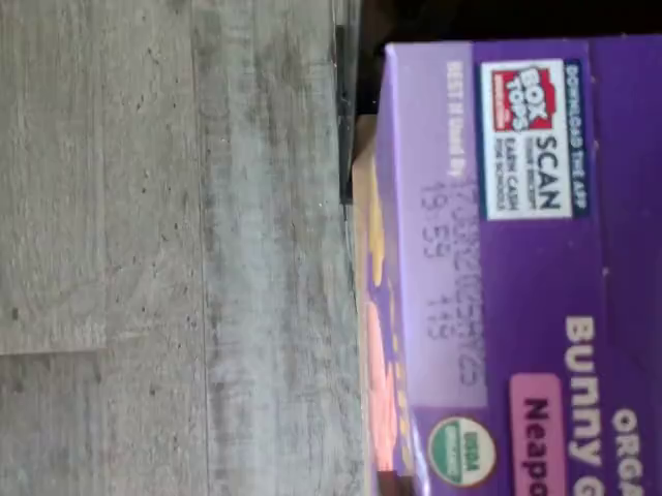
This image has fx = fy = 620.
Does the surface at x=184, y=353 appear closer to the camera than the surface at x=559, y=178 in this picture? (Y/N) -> N
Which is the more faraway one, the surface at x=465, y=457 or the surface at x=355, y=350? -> the surface at x=355, y=350
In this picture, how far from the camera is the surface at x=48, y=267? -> approximately 370 mm
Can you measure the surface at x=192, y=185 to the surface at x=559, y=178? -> approximately 304 mm
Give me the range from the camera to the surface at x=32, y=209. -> approximately 373 mm
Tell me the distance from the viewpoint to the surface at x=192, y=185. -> approximately 376 mm
